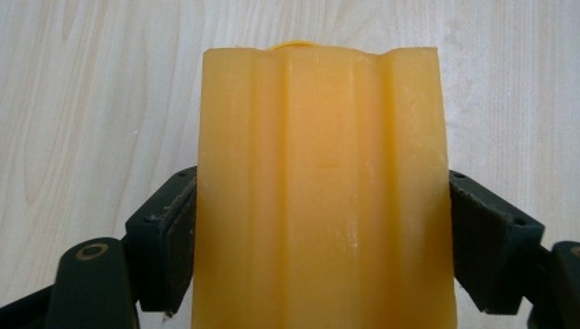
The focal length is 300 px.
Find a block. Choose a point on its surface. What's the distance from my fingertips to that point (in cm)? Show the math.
Where the fingertips would meet: at (315, 184), depth: about 11.4 cm
Block: at (322, 191), depth: about 7.2 cm
Ahead = object depth - fingertip depth = 7.2 - 11.4 = -4.2 cm
Right of the fingertips: about -0.2 cm
Down from the fingertips: about -0.1 cm
Distance = sqrt(ahead^2 + right^2 + down^2) = sqrt((-4.2)^2 + (-0.2)^2 + (-0.1)^2) = 4.2 cm
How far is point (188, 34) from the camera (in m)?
0.180
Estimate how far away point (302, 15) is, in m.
0.182
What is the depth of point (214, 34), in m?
0.180
